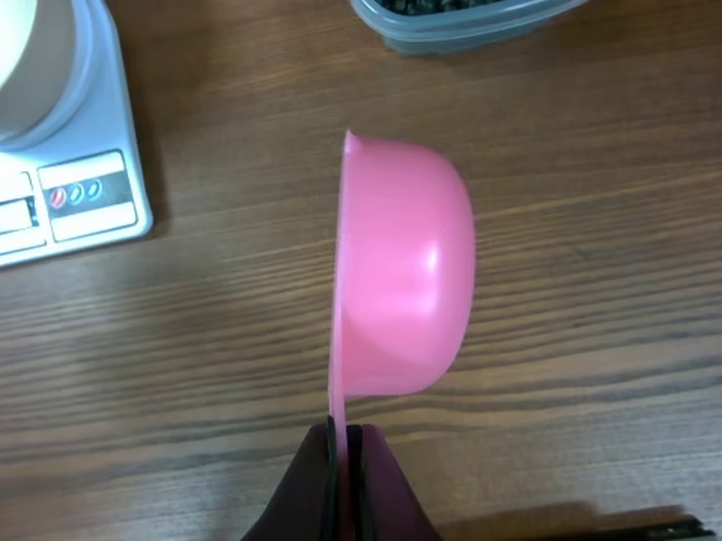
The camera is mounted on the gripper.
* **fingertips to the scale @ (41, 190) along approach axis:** 271 millimetres.
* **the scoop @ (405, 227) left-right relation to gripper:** Right.
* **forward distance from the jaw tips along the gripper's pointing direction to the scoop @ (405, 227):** 20 millimetres.
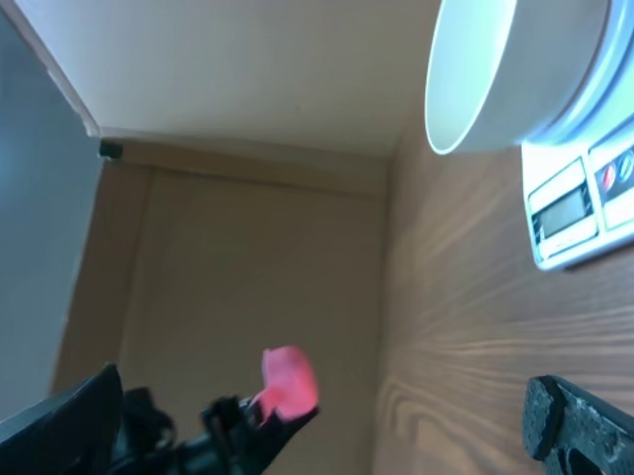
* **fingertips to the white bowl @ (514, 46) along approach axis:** 177 millimetres.
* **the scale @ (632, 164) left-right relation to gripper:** Right.
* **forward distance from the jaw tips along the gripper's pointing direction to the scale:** 161 millimetres.
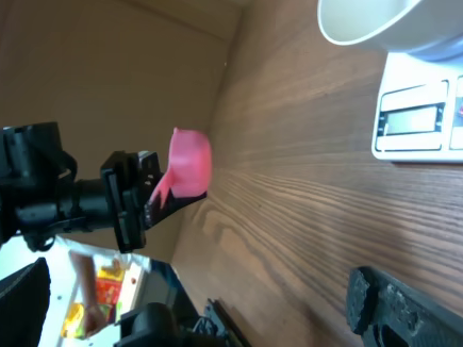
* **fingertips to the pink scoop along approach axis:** 229 millimetres.
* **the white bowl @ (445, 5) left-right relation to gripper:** Right.
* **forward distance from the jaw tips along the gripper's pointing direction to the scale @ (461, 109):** 167 millimetres.
